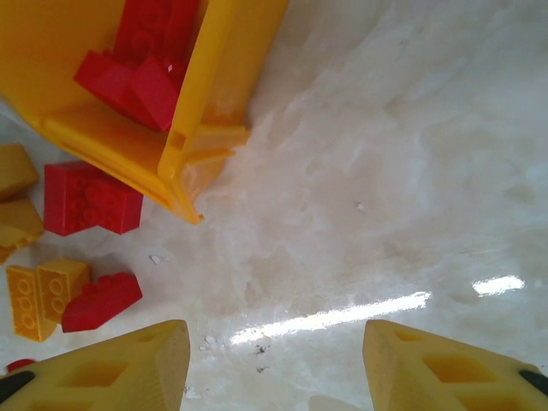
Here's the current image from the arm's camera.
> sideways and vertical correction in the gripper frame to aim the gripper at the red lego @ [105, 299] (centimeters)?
Left by 11.7 centimeters and down by 8.5 centimeters
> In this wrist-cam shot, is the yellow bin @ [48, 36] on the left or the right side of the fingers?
Left
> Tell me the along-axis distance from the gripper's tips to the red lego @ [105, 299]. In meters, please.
0.114 meters
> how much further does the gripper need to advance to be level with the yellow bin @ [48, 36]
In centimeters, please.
13.0 centimeters
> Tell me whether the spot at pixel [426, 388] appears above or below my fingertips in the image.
Below
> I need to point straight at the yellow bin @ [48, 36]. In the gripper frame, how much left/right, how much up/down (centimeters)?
Left by 11.9 centimeters and up by 7.8 centimeters
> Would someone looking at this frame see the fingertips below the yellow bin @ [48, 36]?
Yes
